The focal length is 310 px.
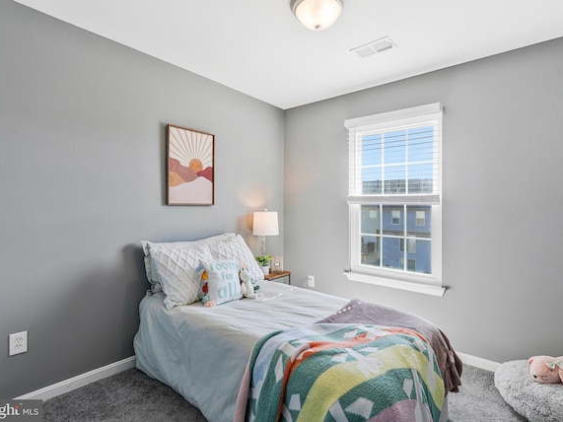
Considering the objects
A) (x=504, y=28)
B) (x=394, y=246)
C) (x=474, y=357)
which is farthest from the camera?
(x=394, y=246)

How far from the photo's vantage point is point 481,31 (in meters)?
2.12

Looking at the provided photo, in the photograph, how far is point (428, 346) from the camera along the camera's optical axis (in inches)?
60.0

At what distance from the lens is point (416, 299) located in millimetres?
2828

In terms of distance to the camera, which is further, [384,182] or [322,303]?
[384,182]

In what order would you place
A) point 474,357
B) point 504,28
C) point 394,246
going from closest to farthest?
1. point 504,28
2. point 474,357
3. point 394,246

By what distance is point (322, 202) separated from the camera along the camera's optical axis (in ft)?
11.5

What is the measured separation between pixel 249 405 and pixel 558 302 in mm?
2306

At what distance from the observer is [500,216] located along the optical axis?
7.91 feet

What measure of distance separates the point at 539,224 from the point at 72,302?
346 cm

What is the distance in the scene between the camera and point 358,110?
323 centimetres

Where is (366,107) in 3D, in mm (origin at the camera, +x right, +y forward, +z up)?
(890, 3172, 1077)

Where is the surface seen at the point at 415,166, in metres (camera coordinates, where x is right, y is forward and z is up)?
(1.27, 2.86, 0.42)

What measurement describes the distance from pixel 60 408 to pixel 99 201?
1.36 m

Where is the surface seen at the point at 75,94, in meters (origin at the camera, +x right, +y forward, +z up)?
(-1.45, 2.20, 0.83)

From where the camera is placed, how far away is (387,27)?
2101mm

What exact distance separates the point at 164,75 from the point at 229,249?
1615 millimetres

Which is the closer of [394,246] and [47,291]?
[47,291]

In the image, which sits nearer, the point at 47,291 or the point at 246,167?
the point at 47,291

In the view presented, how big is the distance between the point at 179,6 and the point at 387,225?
2512 millimetres

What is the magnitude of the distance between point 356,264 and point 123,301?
222 cm

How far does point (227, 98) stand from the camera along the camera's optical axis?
10.5ft

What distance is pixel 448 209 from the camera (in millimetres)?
2674
